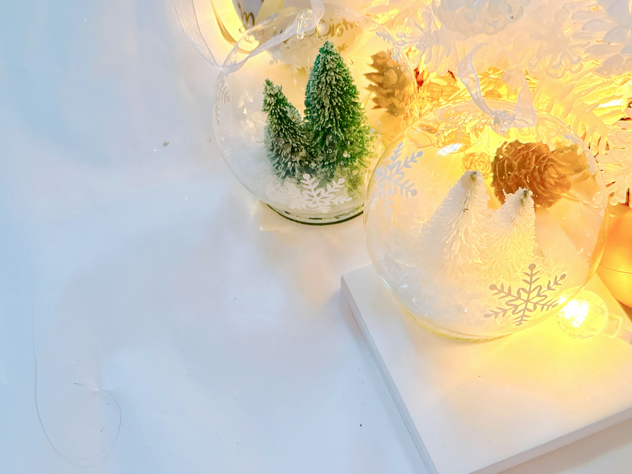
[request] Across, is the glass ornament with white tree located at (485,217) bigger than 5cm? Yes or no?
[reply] yes
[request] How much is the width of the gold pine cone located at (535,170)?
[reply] roughly 2.6cm
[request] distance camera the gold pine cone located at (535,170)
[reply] roughly 30.9cm
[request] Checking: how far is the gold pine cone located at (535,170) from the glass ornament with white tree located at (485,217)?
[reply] roughly 3.4cm
